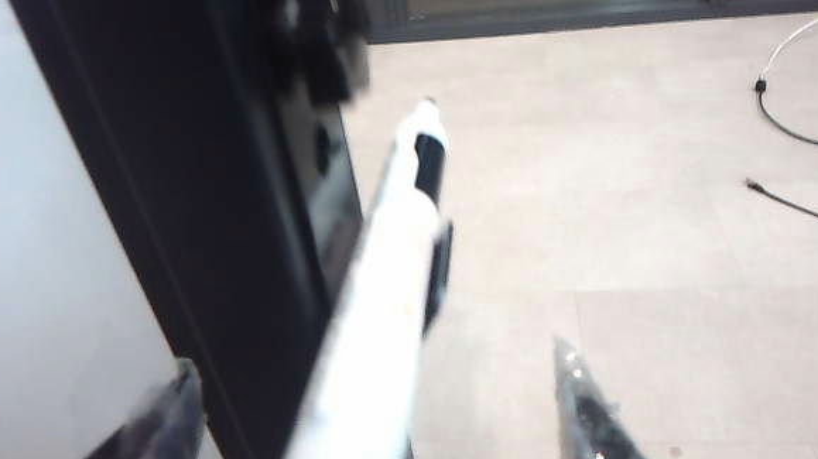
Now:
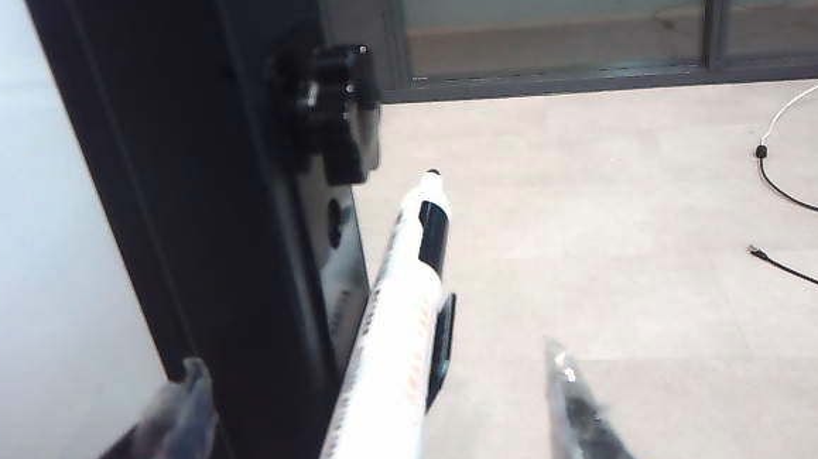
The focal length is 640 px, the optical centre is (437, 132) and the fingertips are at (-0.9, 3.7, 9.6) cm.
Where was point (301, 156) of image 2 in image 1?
[281, 75]
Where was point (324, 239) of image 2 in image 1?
[311, 166]
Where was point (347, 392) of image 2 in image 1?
[337, 318]
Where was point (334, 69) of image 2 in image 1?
out of view
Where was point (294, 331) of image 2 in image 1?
[280, 261]
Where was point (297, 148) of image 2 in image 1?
[276, 67]
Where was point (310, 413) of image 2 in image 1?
[299, 345]
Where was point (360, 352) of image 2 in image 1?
[352, 278]
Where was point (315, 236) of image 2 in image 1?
[301, 164]
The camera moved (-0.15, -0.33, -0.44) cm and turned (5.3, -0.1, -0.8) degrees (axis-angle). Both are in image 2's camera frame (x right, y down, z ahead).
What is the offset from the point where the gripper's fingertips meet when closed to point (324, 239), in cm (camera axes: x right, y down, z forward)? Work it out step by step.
Match in image 1: (311, 166)
Lens distortion: small
With the camera's turn undone = (311, 166) rotated by (-5.3, 0.1, 0.8) degrees = (310, 224)
Disparity in y = 224 − 239 = -15 px
Pixels from centre = 224 − 132 = 92 px
Depth = (focal length × move down − pixels from centre × move ahead) / disparity = (640 × (-0.33) − 92 × (-0.44)) / (-15) = (-211.2 − (-40.48)) / (-15) = -170.72 / (-15) = 11.4 cm
Right of the camera = (x − centre x) × depth / focal length = (324 − 437) × 11.4 / 640 = -2.0 cm
Down from the camera = (y − centre y) × depth / focal length = (239 − 132) × 11.4 / 640 = 1.9 cm
Offset = (right, down, depth) − fingertips = (-2.0, 1.9, 11.4) − (-0.9, 3.7, 9.6) = (-1.1, -1.8, 1.8) cm
If I closed now, would that point be between the fingertips? no
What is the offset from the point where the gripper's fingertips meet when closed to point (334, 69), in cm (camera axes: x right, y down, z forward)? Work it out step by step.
Match in image 1: out of view, so can't triangulate
Estimated depth ≈ 9.5 cm
Right of the camera = (x − centre x) × depth / focal length = (334 − 437) × 9.5 / 640 = -1.5 cm
Down from the camera = (y − centre y) × depth / focal length = (69 − 132) × 9.5 / 640 = -0.9 cm
Offset = (right, down, depth) − fingertips = (-1.5, -0.9, 9.5) − (-0.9, 3.7, 9.6) = (-0.6, -4.6, -0.1) cm
If I closed now, would that point be between the fingertips? no
